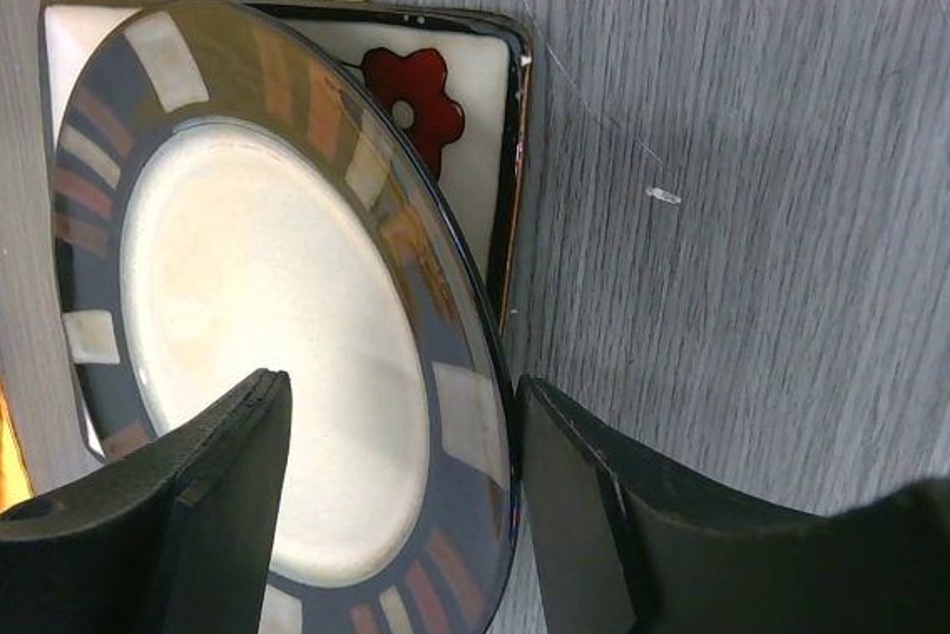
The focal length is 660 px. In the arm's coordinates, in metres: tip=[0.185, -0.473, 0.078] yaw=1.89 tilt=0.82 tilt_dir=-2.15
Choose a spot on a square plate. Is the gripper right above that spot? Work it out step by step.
Square plate: at (432, 86)
Where the gripper would land: (433, 368)
Gap right in the image ≈ -0.018 m
Gap up in the image ≈ 0.068 m
Image right, in the arm's axes = (cos(yaw), sin(yaw)) = (cos(1.89), sin(1.89)) = (-0.314, 0.949)
Image up, in the arm's axes = (-sin(yaw), cos(yaw)) = (-0.949, -0.314)
Move = gap right * image right + gap up * image up = -0.018 * (-0.314, 0.949) + 0.068 * (-0.949, -0.314) = (-0.059, -0.038) m
Goal = tip + move = (0.185, -0.473) + (-0.059, -0.038) = (0.126, -0.511) m
Distance to move = sqrt((-0.059)^2 + (-0.038)^2) = 0.070 m
Lined up (within 0.02 m)? 0.070 >= 0.02, so no
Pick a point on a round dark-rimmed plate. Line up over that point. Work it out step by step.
Round dark-rimmed plate: at (281, 338)
Where the gripper would land: (433, 368)
Gap right in the image ≈ -0.070 m
Gap up in the image ≈ -0.010 m (as if seen from straight overhead; perspective puts the point's pixel above the landing spot)
Image right, in the arm's axes = (cos(yaw), sin(yaw)) = (cos(1.89), sin(1.89)) = (-0.314, 0.949)
Image up, in the arm's axes = (-sin(yaw), cos(yaw)) = (-0.949, -0.314)
Move = gap right * image right + gap up * image up = -0.070 * (-0.314, 0.949) + (-0.010) * (-0.949, -0.314) = (0.031, -0.063) m
Goal = tip + move = (0.185, -0.473) + (0.031, -0.063) = (0.216, -0.536) m
Distance to move = sqrt(0.031^2 + (-0.063)^2) = 0.070 m
Lined up before moving (within 0.02 m)? 0.070 >= 0.02, so no
